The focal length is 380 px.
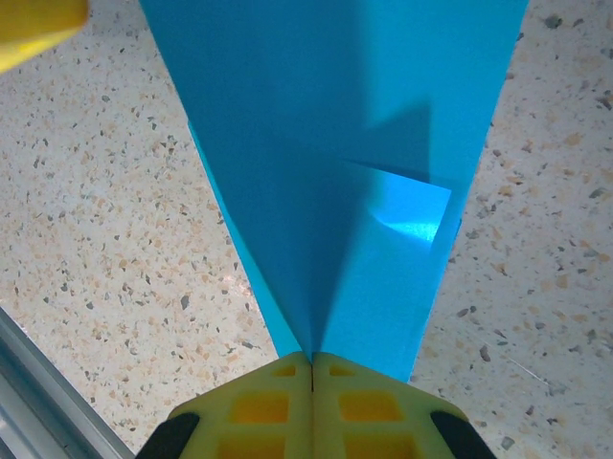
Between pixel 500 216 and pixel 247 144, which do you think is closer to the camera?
pixel 500 216

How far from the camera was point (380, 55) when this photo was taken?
4.23 inches

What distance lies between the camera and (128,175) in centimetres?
14.5

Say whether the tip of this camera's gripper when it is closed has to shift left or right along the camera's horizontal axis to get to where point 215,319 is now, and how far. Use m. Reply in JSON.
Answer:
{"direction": "left", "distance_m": 0.033}

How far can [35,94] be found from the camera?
0.166m

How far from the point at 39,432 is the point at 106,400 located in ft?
0.158

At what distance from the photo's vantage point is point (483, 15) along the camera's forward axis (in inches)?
3.86

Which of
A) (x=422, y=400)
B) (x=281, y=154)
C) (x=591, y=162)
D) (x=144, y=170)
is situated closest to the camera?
(x=422, y=400)

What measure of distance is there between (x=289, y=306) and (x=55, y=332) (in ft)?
0.366

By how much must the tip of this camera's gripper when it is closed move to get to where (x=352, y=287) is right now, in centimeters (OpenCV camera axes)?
(1.2, -1.9, 1.7)

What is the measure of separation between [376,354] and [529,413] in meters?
0.040

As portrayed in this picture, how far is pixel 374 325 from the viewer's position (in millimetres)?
109

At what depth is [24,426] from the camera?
0.166 metres

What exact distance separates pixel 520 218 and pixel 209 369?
10.8 centimetres

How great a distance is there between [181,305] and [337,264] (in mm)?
61

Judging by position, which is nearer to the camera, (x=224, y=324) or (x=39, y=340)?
(x=224, y=324)

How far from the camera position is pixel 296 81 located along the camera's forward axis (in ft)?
0.388

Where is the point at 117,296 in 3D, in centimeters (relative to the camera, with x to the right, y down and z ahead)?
(-7.4, 2.5, 14.5)

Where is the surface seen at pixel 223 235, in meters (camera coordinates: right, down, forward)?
(-0.029, 0.001, 0.128)

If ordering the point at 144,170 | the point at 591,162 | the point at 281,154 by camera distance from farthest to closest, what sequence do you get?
the point at 144,170 > the point at 281,154 > the point at 591,162

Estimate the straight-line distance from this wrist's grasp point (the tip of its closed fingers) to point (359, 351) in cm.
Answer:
2.2

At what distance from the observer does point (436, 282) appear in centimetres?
10.3

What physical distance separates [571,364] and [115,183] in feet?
0.525

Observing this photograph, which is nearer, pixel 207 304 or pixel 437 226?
pixel 437 226

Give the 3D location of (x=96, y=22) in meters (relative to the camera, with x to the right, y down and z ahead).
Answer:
(-0.088, -0.088, 0.154)

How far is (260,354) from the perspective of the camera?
0.122 meters

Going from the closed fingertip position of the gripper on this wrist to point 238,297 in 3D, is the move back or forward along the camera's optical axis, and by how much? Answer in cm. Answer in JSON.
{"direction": "forward", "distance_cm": 3.2}
